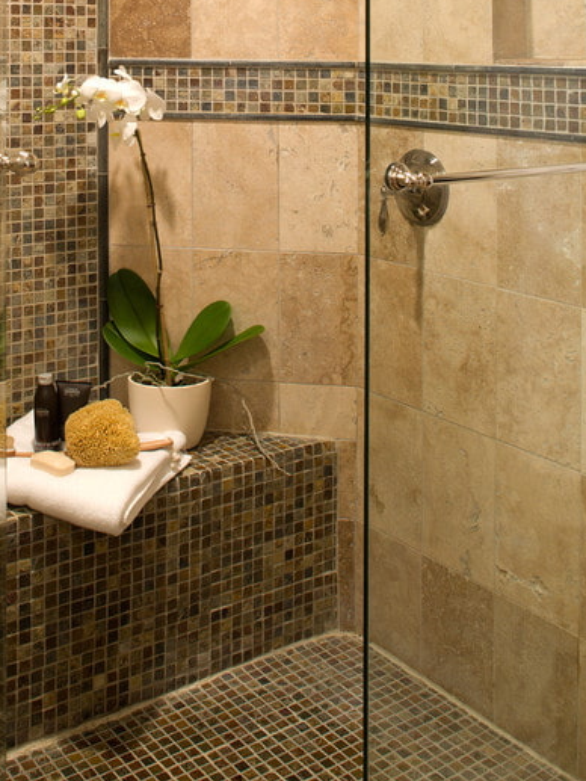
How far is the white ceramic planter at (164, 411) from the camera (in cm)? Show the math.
Edges: (128, 408), (209, 408)
Physical size ≈ 17.8 cm
Size in the image = 209 − 128 = 81 px
Focal length ≈ 1150 px
Distance = focal length × physical size / size in the image = 1150 × 17.8 / 81 = 252.7 cm
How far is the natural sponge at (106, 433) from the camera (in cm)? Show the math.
Edges: (64, 439), (139, 439)
Physical size ≈ 14.9 cm
Size in the image = 139 − 64 = 75 px
Distance = focal length × physical size / size in the image = 1150 × 14.9 / 75 = 228.5 cm
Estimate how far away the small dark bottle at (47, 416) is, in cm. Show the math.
Edges: (46, 373), (48, 450)
Physical size ≈ 15.8 cm
Size in the image = √((48 − 46)² + (450 − 373)²) = 77 px
Distance = focal length × physical size / size in the image = 1150 × 15.8 / 77 = 236.0 cm
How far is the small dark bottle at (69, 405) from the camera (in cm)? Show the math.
Edges: (61, 377), (61, 439)
Physical size ≈ 12.9 cm
Size in the image = 439 − 377 = 62 px
Distance = focal length × physical size / size in the image = 1150 × 12.9 / 62 = 239.3 cm
